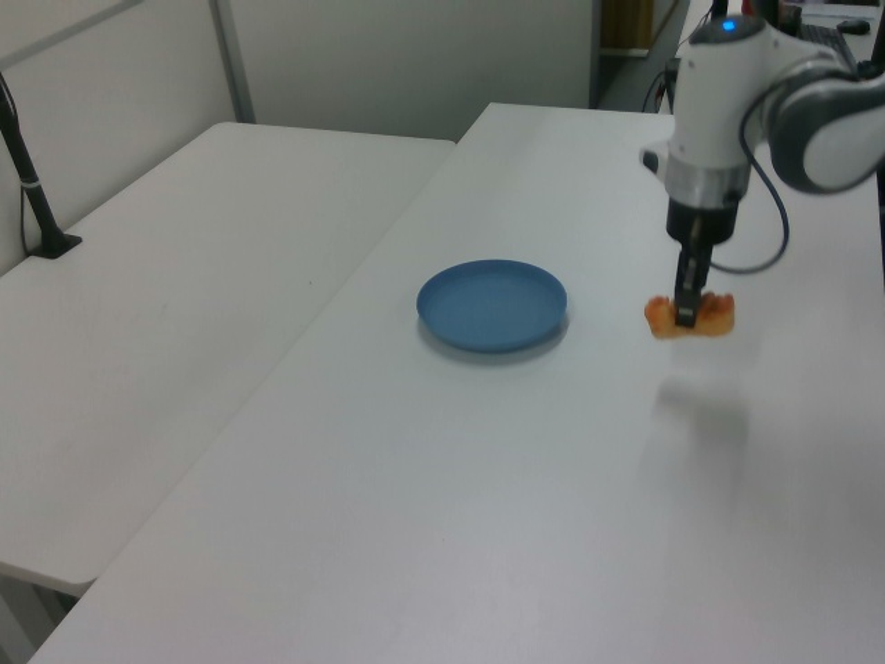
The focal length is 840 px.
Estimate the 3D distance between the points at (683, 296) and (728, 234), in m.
0.084
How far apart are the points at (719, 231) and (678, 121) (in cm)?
13.7
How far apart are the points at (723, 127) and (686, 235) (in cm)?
13.7
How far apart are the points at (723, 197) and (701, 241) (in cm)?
6.1
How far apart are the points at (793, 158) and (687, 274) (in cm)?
20.4
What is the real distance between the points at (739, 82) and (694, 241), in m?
0.187
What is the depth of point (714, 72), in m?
0.810
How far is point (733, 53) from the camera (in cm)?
79.7
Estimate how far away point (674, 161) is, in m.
0.894
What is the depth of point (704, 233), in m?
0.925
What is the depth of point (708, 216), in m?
0.911
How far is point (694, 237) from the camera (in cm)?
93.1
